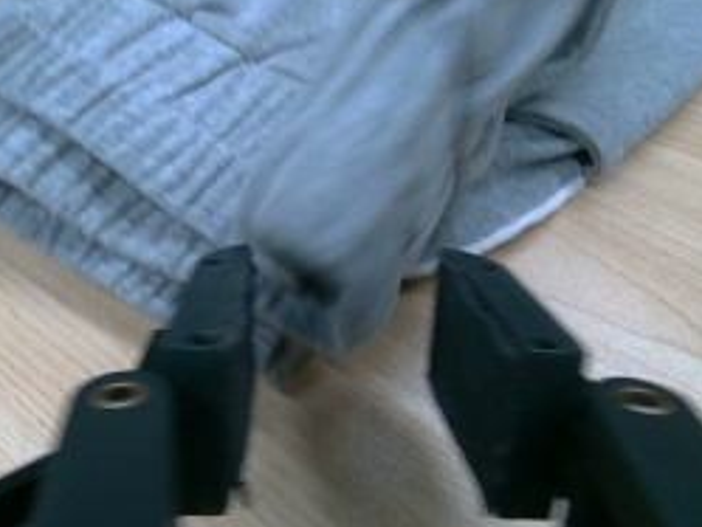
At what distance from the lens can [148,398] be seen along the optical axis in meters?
0.07

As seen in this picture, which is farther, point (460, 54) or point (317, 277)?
point (460, 54)

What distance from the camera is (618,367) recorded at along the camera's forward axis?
0.13 m

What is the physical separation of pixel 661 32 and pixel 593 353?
0.316 feet

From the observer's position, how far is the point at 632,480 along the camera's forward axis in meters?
0.06

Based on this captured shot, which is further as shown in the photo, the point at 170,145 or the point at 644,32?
the point at 644,32

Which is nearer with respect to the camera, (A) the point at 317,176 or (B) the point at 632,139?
(A) the point at 317,176

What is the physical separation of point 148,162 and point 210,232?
2.8 centimetres

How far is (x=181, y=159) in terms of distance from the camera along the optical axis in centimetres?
12.6

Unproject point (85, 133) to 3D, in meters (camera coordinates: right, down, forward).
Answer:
(-0.056, -0.027, 0.125)

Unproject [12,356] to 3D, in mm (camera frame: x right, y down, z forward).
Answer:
(-77, 21, 132)

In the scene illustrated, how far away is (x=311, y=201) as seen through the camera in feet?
0.34

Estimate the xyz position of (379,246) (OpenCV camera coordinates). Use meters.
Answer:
(0.005, -0.003, 0.106)

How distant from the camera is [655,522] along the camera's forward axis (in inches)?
2.11

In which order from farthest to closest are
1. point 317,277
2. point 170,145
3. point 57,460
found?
1. point 170,145
2. point 317,277
3. point 57,460

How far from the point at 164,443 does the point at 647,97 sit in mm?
149

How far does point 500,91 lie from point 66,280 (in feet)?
0.36

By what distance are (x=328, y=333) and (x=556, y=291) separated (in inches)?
2.29

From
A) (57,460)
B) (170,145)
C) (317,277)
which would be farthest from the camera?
(170,145)

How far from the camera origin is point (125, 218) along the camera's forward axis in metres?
0.13

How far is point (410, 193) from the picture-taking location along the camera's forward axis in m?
0.11

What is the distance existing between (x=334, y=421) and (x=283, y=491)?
0.055 feet

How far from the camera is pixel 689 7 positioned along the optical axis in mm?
175
